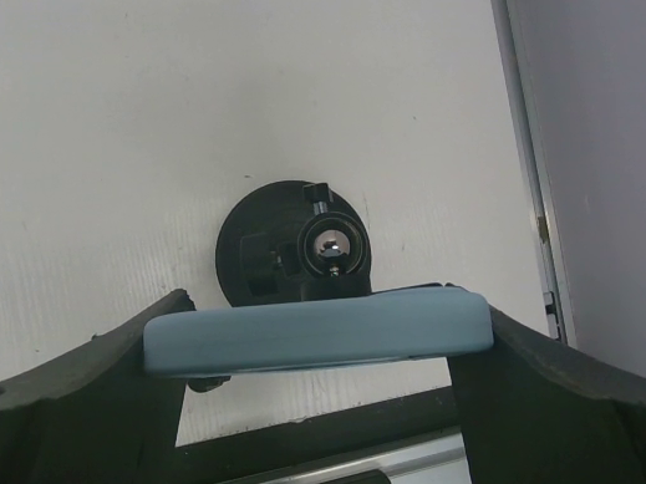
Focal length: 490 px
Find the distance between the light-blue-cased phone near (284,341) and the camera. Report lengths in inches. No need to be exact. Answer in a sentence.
The light-blue-cased phone near (284,341) is at a depth of 4 inches.
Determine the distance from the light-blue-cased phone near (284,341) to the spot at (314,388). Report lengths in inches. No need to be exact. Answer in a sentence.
The light-blue-cased phone near (284,341) and the spot at (314,388) sit about 10 inches from each other.
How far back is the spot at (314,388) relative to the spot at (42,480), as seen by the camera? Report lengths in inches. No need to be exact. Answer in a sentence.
Taking the spot at (42,480) as the reference, the spot at (314,388) is farther away by 11 inches.
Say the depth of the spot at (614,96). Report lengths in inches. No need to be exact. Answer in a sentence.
From the lens, the spot at (614,96) is about 14 inches away.
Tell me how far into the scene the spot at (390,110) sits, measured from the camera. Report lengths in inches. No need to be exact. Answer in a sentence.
Relative to the camera, the spot at (390,110) sits at a depth of 15 inches.
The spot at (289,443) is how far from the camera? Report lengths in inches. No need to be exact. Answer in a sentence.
The spot at (289,443) is at a depth of 14 inches.
